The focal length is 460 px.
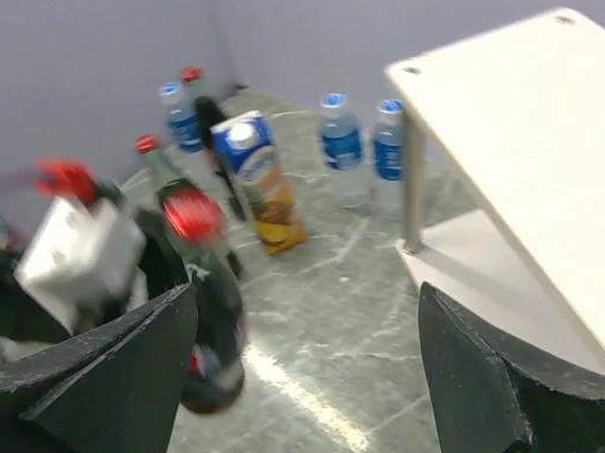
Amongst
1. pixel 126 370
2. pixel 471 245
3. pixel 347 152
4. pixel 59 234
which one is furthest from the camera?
pixel 347 152

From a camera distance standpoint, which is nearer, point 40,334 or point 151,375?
point 151,375

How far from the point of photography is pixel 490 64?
1.350ft

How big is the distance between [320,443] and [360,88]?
0.593m

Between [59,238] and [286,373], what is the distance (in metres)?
0.462

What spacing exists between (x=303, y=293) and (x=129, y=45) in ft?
1.895

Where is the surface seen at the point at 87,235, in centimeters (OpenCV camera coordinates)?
(-10.3, 0.5, 22.4)

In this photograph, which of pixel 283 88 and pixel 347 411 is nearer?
pixel 347 411

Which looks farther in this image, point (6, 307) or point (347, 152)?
point (347, 152)

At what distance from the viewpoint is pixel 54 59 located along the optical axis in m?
0.795

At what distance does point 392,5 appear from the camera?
66.9 cm

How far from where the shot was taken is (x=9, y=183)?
2.700 ft

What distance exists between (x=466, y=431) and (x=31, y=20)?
88.1 cm

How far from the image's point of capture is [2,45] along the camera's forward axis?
732mm

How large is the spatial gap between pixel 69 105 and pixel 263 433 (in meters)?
0.660

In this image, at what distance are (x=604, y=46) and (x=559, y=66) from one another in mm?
49

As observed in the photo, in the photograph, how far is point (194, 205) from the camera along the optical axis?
0.222m

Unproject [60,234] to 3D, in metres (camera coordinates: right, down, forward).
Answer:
(-0.118, 0.004, 0.229)

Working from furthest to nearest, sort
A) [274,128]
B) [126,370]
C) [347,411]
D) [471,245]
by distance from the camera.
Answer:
[274,128] > [471,245] > [347,411] > [126,370]

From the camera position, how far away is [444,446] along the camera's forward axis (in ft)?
0.367

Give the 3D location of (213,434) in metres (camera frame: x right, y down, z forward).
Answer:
(-0.116, 0.274, 0.602)

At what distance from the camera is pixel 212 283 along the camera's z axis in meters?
0.256

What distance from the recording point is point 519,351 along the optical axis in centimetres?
8.8
